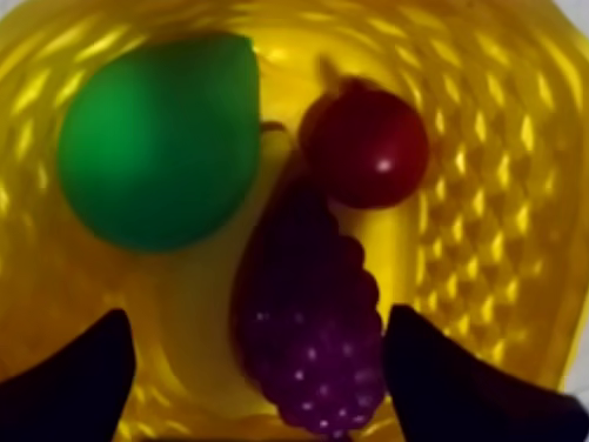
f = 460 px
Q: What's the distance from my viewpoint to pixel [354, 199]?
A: about 16.7 cm
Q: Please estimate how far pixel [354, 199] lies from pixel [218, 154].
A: about 6.4 cm
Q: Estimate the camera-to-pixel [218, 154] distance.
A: about 12.1 cm
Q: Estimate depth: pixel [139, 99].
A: about 11.0 cm
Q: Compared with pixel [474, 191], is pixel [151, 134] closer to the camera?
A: yes
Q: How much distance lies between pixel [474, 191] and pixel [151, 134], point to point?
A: about 11.8 cm
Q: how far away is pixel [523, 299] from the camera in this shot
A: about 15.2 cm
